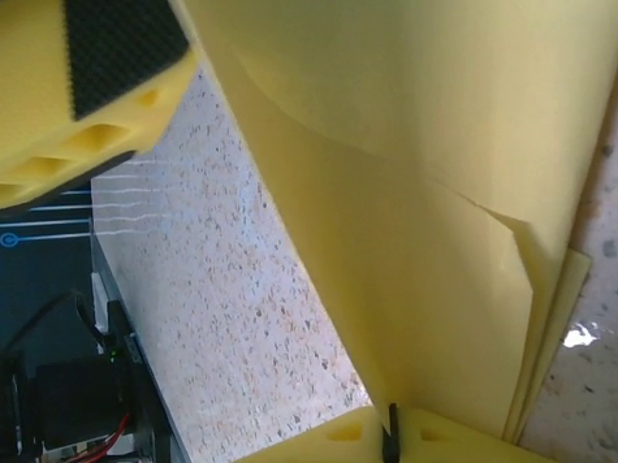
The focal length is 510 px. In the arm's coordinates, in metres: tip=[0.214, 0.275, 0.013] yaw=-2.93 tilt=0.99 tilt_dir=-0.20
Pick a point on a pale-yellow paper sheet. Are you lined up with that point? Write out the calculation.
Pale-yellow paper sheet: pixel (415, 76)
Spot straight below the gripper: (431, 419)
Error right in the picture ~ 0.005 m (as if seen from straight overhead; perspective puts the point's pixel left of the landing spot)
Error up in the picture ~ 0.062 m
Picture right, in the arm's axes = (cos(yaw), sin(yaw)) = (cos(-2.93), sin(-2.93)) = (-0.978, -0.210)
Picture up, in the arm's axes = (-sin(yaw), cos(yaw)) = (0.210, -0.978)
Move = error right * picture right + error up * picture up = 0.005 * (-0.978, -0.210) + 0.062 * (0.210, -0.978) = (0.008, -0.062) m
Goal = tip + move = (0.214, 0.275) + (0.008, -0.062) = (0.222, 0.213) m
Distance to move = sqrt(0.008**2 + (-0.062)**2) = 0.063 m
Lined up (within 0.02 m)? 0.063 >= 0.02, so no
